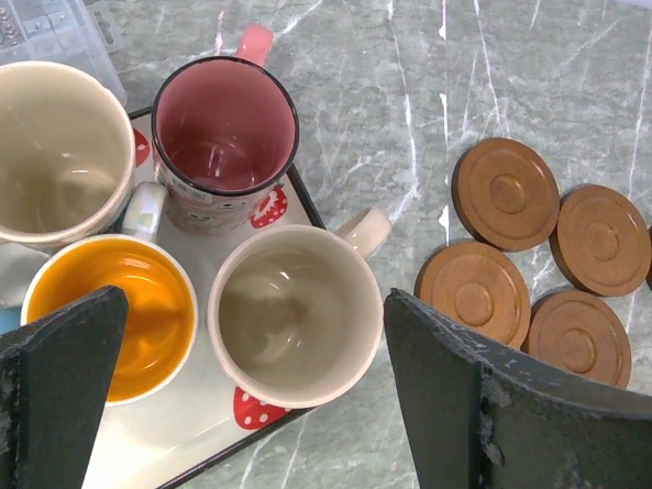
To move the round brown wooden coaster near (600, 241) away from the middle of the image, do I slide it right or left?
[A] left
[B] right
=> [B]
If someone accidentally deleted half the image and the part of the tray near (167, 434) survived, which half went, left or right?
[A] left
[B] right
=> [B]
